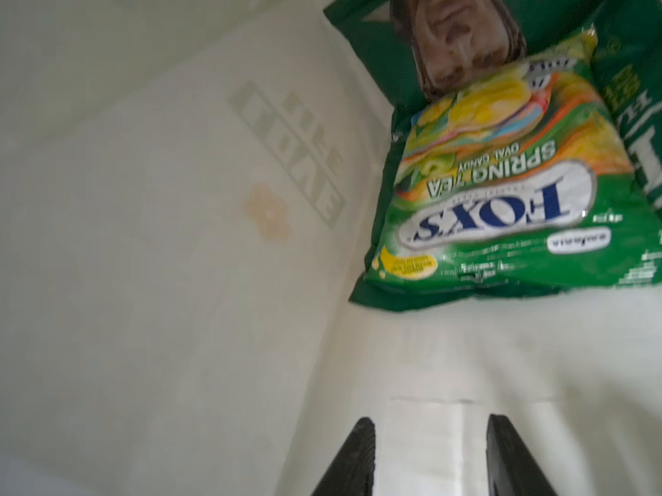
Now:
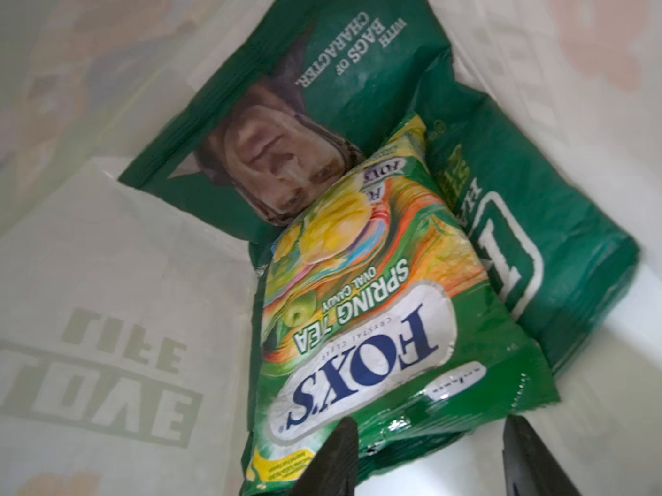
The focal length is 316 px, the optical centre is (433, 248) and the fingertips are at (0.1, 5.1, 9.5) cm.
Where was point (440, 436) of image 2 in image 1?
[538, 287]
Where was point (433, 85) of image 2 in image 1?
out of view
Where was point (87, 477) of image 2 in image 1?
[283, 204]
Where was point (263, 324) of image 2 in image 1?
[399, 170]
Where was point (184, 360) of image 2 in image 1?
[340, 170]
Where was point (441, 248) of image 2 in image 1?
[597, 137]
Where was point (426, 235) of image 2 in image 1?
[583, 124]
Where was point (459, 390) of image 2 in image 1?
[577, 250]
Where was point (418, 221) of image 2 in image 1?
[578, 111]
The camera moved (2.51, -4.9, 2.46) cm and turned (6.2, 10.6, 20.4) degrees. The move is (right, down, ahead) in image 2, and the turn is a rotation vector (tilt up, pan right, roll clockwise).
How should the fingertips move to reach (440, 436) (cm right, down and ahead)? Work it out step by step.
Same point in image 1: (538, 287)
Lens distortion: small
With the camera's turn undone = (538, 287) rotated by (-6.2, -10.6, -20.4) degrees = (491, 291)
Shift in y = 291 - 436 = -145 px
Pixels from centre = 291 - 248 = 43 px
Depth = (focal length × move down - pixels from centre × move ahead) / shift = (316 × (-4.9) - 43 × 2.46) / (-145) = (-1548.4 - 105.78) / (-145) = -1654.18 / (-145) = 11.4 cm
Right of the camera ≈ 0.3 cm
Down from the camera ≈ 6.3 cm
Offset = (right, down, depth) - fingertips = (0.3, 6.3, 11.4) - (0.1, 5.1, 9.5) = (0.2, 1.2, 1.9) cm
Between the fingers? no
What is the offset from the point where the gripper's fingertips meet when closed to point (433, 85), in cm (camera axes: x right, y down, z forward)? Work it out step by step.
Same point in image 1: out of view, so can't triangulate
Depth by eye ≈ 17.6 cm
Right of the camera ≈ 0.0 cm
Down from the camera ≈ -8.5 cm
Offset = (right, down, depth) - fingertips = (0.0, -8.5, 17.6) - (0.1, 5.1, 9.5) = (-0.1, -13.6, 8.1) cm
Between the fingers? no
